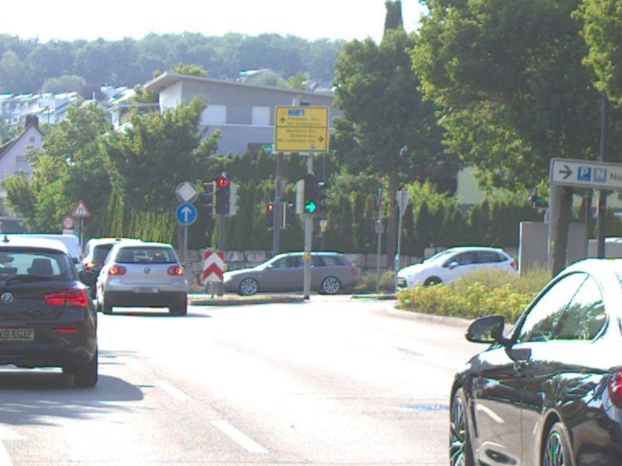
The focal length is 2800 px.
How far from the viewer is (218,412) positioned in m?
23.5

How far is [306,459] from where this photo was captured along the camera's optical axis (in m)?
18.6

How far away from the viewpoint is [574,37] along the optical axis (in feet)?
166

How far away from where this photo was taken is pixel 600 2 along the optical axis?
50.6 meters

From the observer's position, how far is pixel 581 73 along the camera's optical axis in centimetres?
5038

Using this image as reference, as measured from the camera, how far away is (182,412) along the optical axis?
2342 centimetres

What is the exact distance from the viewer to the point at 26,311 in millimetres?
25979

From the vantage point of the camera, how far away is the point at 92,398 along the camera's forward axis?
82.5 ft

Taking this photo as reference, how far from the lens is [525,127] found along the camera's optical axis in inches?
2065

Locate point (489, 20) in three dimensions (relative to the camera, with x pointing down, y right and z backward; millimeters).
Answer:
(-3827, 3235, -51193)
